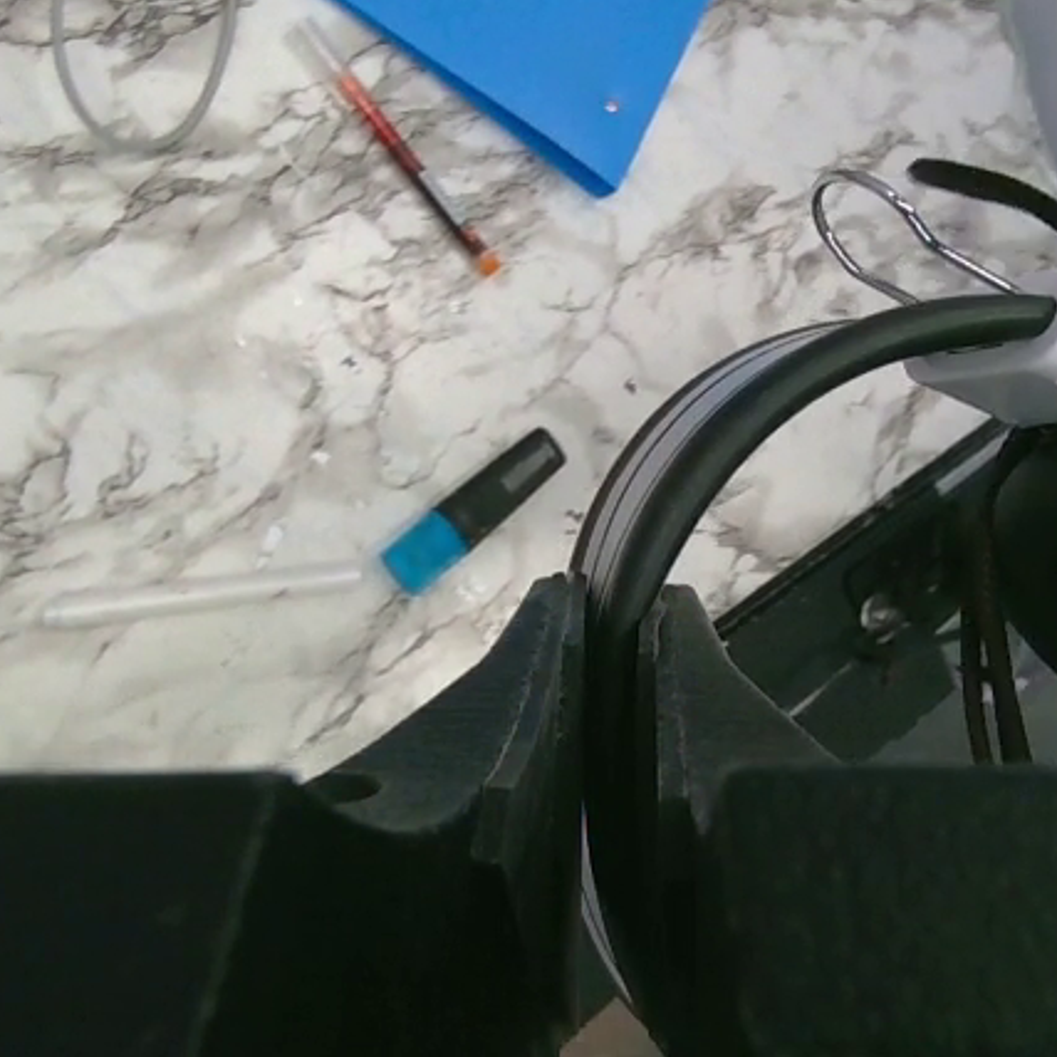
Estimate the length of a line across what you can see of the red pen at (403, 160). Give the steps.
Physical span: about 14.4 cm
Endpoints: (297, 25), (493, 274)
Span in pixels = sqrt((493 - 297)^2 + (274 - 25)^2) = 317 px
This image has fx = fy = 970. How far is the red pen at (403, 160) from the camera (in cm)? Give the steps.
Distance from the camera = focal length * physical span / span in pixels = 970 * 14.4 / 317 = 44.1 cm
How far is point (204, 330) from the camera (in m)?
0.42
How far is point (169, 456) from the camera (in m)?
0.41
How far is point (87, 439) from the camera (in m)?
0.39
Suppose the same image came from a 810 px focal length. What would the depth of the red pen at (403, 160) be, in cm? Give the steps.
Distance from the camera = focal length * physical span / span in pixels = 810 * 14.4 / 317 = 36.8 cm
